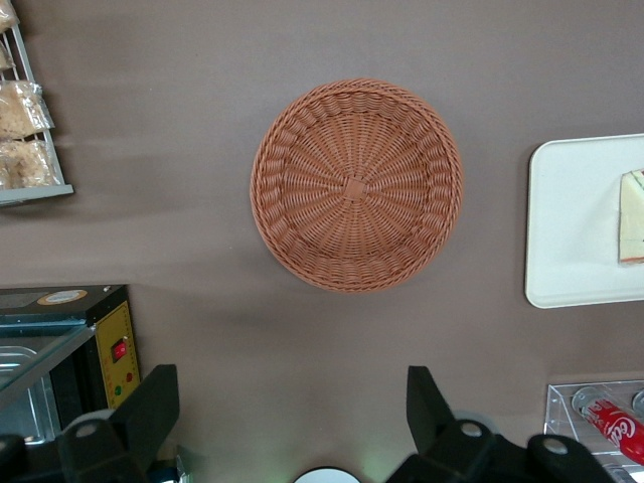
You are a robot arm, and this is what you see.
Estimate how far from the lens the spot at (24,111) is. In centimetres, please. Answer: 51.4 cm.
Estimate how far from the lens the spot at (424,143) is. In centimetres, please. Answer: 55.1 cm.
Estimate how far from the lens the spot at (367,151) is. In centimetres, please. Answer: 56.5 cm.
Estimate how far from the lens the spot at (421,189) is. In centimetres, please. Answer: 58.0 cm.
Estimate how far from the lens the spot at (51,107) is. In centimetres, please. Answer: 55.7 cm.
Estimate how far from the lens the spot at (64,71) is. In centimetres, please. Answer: 54.7 cm.
